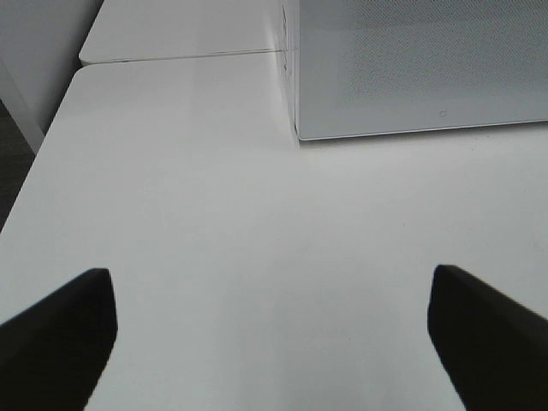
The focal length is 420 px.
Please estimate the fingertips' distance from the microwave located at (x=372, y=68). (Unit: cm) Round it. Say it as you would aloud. thirty-six centimetres
